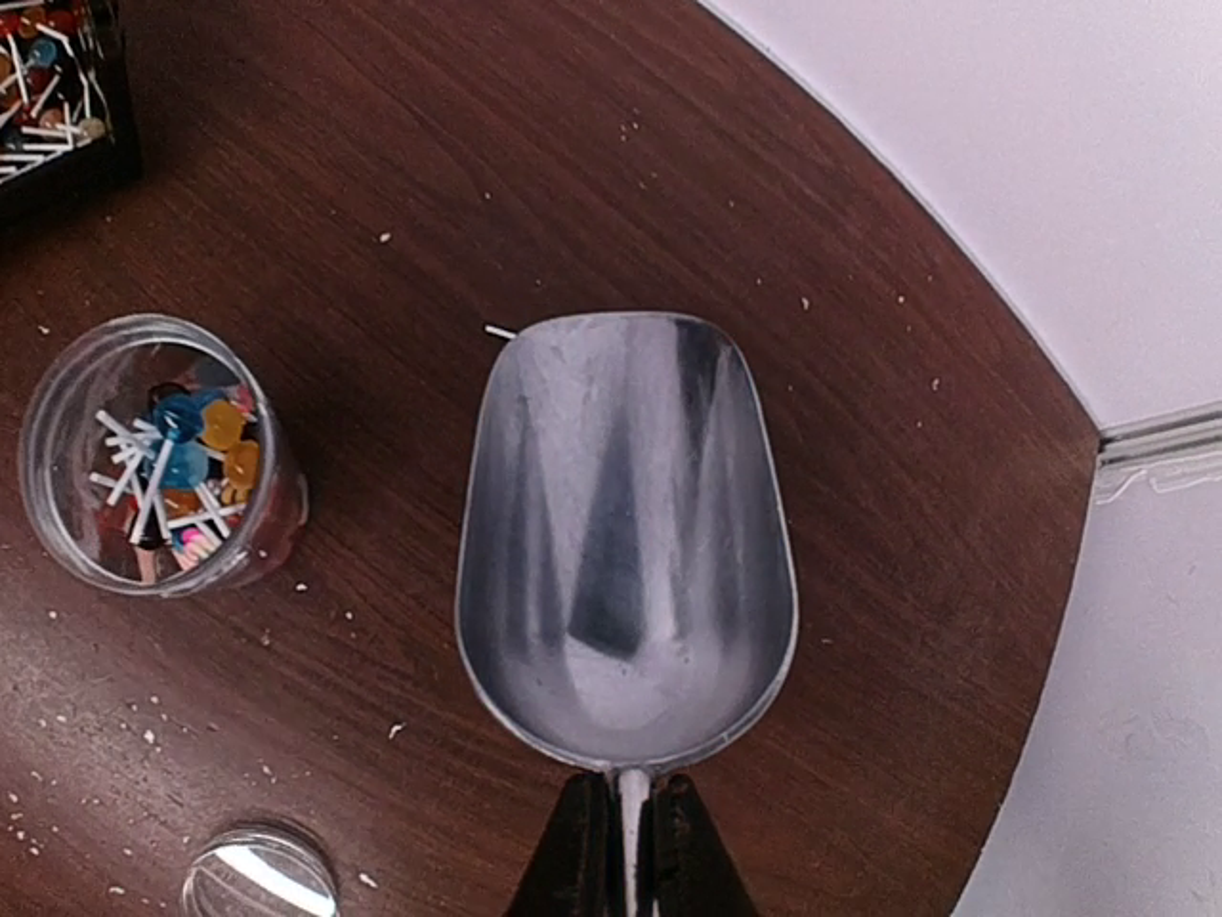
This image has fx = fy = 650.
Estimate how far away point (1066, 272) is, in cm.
41.1
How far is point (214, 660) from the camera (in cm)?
20.6
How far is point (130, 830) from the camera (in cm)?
17.5
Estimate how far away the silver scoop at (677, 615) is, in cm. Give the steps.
True size ≈ 5.8 cm
Edge pixels: (457, 615), (797, 615)
Size in pixels = 797 − 457 = 340 px
Depth = focal length × true size / size in pixels = 650 × 5.8 / 340 = 11.1 cm
